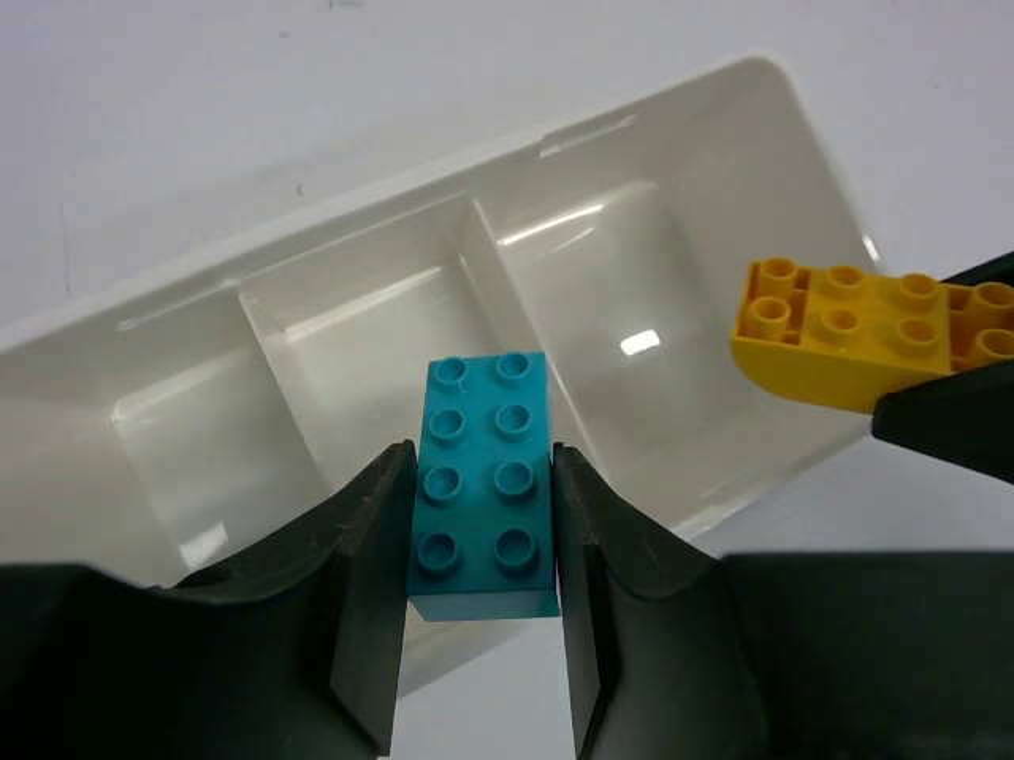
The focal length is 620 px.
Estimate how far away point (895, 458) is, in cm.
31.9
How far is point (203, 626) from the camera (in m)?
0.045
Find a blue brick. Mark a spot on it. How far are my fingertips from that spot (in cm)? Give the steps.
Where the fingertips would meet: at (484, 458), depth ≈ 14.9 cm
Blue brick: at (484, 459), depth ≈ 14.2 cm
Ahead = object depth - fingertip depth = 14.2 - 14.9 = -0.7 cm
Right of the fingertips ≈ 0.0 cm
Down from the fingertips ≈ 0.0 cm
Distance = √(ahead² + right² + down²) = √((-0.7)² + 0.0² + 0.0²) = 0.7 cm
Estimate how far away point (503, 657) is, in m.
0.276
